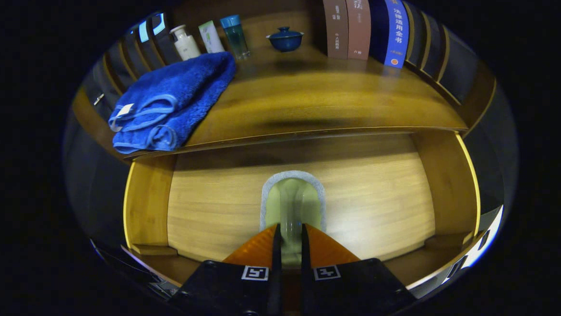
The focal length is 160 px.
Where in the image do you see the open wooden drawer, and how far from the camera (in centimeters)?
[375,199], 19.3 centimeters

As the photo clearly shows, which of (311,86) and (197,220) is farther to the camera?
(197,220)

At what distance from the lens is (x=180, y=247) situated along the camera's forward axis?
204 mm

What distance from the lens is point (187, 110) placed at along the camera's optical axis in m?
0.136

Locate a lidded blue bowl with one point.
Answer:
(285,39)

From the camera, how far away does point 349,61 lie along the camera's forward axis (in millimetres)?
195

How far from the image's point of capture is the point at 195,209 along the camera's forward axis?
0.236 metres

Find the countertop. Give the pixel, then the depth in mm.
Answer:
(327, 103), 142 mm

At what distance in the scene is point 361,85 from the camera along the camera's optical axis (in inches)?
6.03

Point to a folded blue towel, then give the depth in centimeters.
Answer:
[171, 103], 11.5 centimeters

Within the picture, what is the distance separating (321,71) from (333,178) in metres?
0.177

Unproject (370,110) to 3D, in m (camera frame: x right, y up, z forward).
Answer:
(0.087, 0.055, 0.129)

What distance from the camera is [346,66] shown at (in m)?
0.183

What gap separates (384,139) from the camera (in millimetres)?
232

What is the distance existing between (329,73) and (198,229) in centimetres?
34.2

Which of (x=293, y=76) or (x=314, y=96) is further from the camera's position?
(x=293, y=76)

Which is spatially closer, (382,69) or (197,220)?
(382,69)

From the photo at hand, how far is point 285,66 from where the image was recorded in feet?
0.665

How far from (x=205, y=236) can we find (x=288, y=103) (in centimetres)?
25.7

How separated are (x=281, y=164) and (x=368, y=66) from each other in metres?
0.234

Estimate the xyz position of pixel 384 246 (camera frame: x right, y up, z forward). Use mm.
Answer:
(148, -148, 155)
